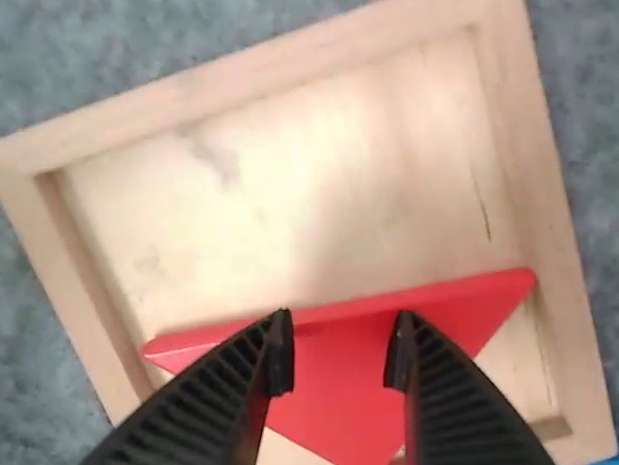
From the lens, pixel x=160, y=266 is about 14 cm away.
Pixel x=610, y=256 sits 13 cm from the camera.
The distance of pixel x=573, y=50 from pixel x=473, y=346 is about 7 cm.
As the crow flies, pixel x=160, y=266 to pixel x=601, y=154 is 11 cm.
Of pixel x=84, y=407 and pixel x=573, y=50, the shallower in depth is pixel x=573, y=50.
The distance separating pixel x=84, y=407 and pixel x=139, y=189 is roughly 7 cm.
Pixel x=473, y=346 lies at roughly 13 cm from the camera.
